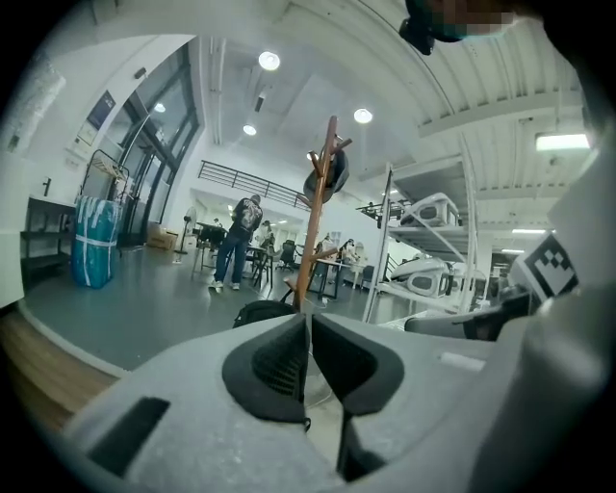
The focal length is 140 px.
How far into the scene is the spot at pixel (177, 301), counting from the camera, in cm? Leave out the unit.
127.9
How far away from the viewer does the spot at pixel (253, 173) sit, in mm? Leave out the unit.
5484
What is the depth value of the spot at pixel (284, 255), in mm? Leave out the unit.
5052
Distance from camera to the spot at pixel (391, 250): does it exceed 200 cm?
Yes.
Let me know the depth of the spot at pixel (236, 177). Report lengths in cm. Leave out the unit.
516.2
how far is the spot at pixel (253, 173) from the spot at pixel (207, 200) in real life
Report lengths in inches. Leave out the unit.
84.6
